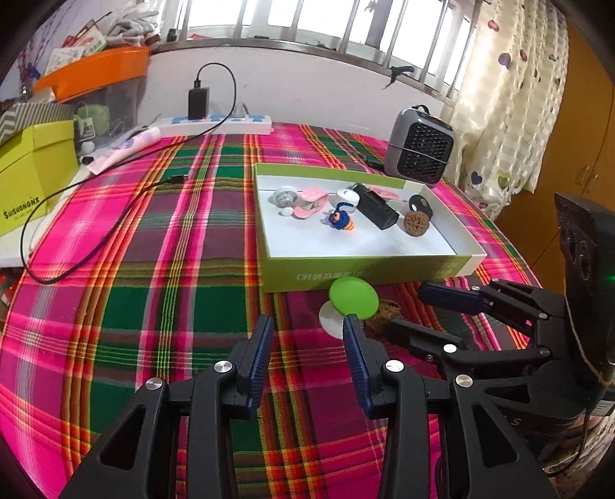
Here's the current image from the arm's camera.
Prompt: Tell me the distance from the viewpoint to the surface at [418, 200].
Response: 284 mm

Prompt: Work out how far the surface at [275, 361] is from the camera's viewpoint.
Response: 136 mm

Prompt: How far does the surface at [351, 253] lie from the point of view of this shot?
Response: 215 mm

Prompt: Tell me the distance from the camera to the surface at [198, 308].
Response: 148 mm

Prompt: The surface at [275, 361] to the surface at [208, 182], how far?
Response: 220 mm

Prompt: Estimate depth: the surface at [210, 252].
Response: 184 mm

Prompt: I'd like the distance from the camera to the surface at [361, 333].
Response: 100 mm

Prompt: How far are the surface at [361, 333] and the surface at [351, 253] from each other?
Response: 123 mm

